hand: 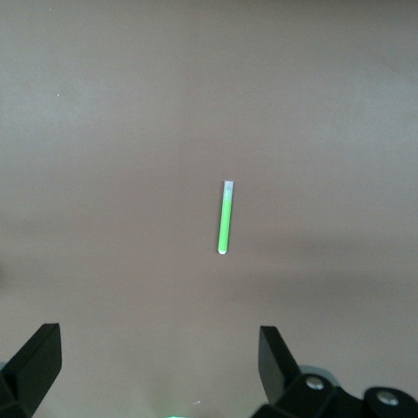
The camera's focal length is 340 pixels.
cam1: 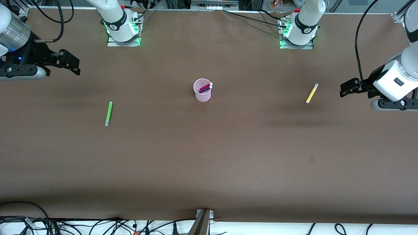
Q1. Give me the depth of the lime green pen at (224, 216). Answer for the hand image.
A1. 59.3cm.

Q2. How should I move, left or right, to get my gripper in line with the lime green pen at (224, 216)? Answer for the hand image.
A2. Right.

